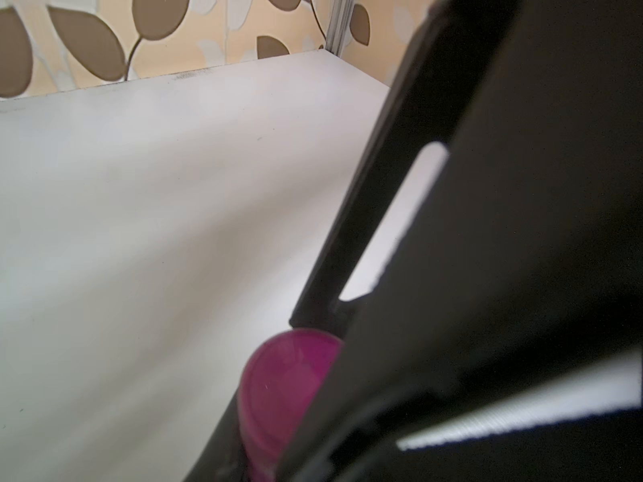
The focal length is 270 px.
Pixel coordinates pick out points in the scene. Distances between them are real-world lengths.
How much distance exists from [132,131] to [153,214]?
0.147 m

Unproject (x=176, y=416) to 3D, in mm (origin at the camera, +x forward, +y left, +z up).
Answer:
(176, 99, -112)

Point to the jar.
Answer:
[267,401]

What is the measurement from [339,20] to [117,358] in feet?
2.556

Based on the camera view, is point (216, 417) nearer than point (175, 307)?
Yes

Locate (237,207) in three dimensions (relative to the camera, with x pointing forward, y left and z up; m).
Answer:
(0.297, 0.096, 0.035)

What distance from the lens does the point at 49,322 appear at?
186 millimetres

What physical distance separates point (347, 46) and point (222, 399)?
79.3cm

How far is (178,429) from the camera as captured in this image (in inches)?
6.78

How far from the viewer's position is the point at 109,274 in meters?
0.217

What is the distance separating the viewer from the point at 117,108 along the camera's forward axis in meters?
0.353

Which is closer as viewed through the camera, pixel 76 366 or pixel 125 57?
pixel 76 366

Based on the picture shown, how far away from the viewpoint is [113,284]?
214mm

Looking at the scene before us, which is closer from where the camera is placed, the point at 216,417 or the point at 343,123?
the point at 216,417

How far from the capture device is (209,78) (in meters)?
0.456

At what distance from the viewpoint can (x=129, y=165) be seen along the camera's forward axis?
0.971 feet

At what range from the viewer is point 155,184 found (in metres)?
0.288
